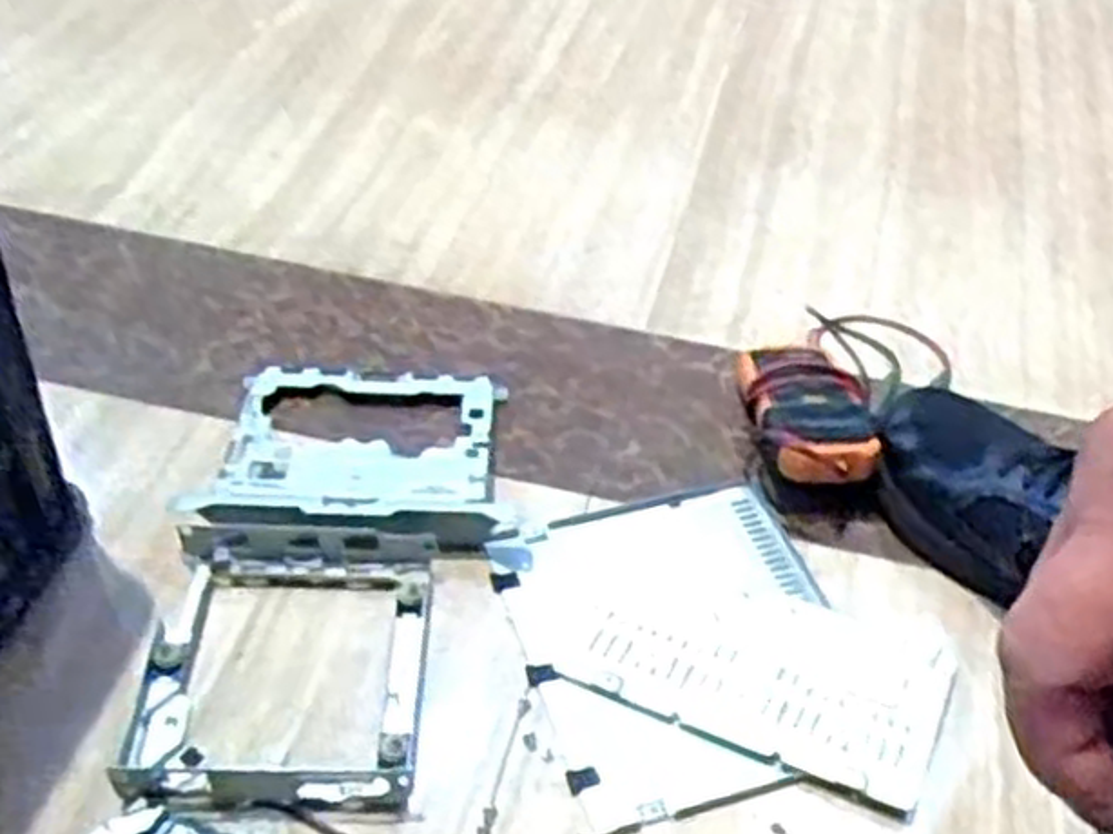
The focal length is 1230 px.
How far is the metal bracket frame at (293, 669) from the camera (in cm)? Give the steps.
Edge pixels: (144, 667), (425, 667)
Physical size ≈ 13.1 cm
Size in pixels = 425 - 144 = 281 px
Depth = focal length · physical size / size in pixels = 1230 · 13.1 / 281 = 57.3 cm
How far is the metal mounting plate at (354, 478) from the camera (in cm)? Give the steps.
Edge pixels: (176, 513), (539, 527)
Physical size ≈ 20.1 cm
Size in pixels = √((539 - 176)² + (527 - 513)²) = 363 px
Depth = focal length · physical size / size in pixels = 1230 · 20.1 / 363 = 68.1 cm
